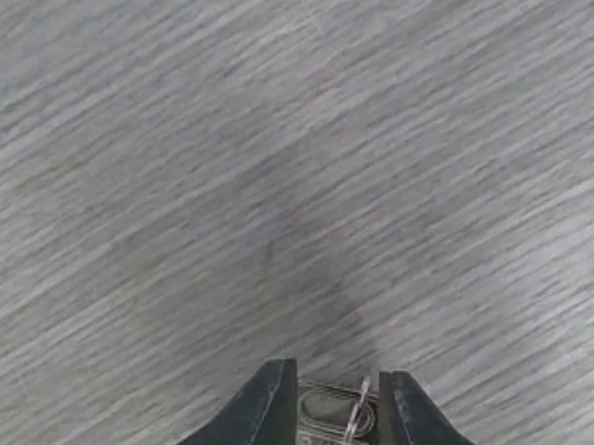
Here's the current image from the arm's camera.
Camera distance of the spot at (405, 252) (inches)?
It's 6.5 inches away.
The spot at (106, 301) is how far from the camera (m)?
It's roughly 0.174 metres from the lens.
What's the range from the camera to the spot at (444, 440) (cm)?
I'd estimate 10.1 centimetres.
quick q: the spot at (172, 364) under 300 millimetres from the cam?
yep
